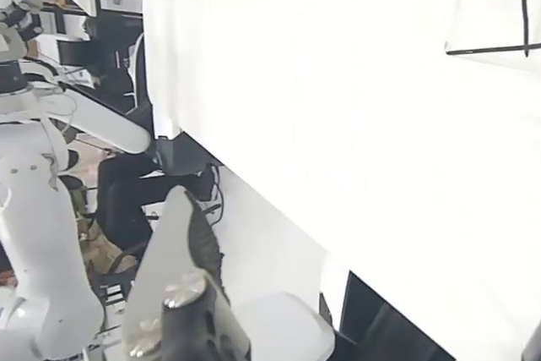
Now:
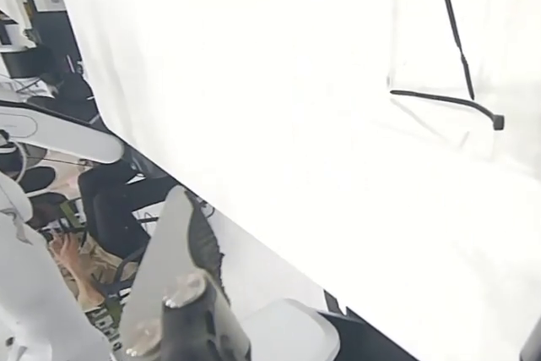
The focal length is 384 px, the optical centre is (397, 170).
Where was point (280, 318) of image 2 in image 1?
[279, 310]
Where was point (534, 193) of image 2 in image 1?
out of view
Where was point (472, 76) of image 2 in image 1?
[530, 32]
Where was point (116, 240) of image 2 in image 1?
[121, 231]
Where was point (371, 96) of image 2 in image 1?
[428, 53]
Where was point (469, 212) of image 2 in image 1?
[507, 169]
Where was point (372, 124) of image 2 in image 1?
[423, 85]
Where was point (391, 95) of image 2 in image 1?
[447, 55]
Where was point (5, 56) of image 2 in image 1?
[60, 43]
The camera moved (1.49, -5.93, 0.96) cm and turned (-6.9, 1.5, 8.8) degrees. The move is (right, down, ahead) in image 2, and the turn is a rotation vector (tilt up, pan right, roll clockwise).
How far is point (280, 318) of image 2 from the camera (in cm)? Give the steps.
Same point in image 1: (279, 310)
Lens distortion: small
Without the rotation = (279, 310) rotated by (6.9, -1.5, -8.8) degrees = (291, 277)
Disparity in y = 277 − 318 = -41 px
Pixels from centre = 277 − 170 = 107 px
Depth = (focal length × move down − pixels from centre × move ahead) ÷ disparity = (384 × (-5.93) − 107 × 0.96) ÷ (-41) = (-2277.12 − 102.72) ÷ (-41) = -2379.84 ÷ (-41) = 58.0 cm
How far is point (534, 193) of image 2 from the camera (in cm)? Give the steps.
Same point in image 1: out of view, so can't triangulate
Depth ≈ 18.2 cm
